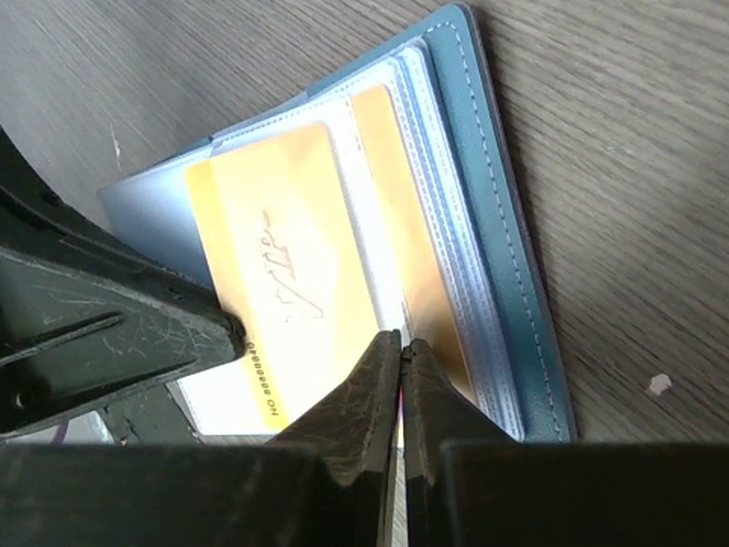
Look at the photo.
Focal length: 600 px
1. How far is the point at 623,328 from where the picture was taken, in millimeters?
Roughly 116 millimetres from the viewpoint.
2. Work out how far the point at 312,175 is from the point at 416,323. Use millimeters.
Around 47 millimetres.
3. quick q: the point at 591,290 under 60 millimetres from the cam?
No.
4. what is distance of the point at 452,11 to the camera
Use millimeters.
The point at 452,11 sits about 126 millimetres away.
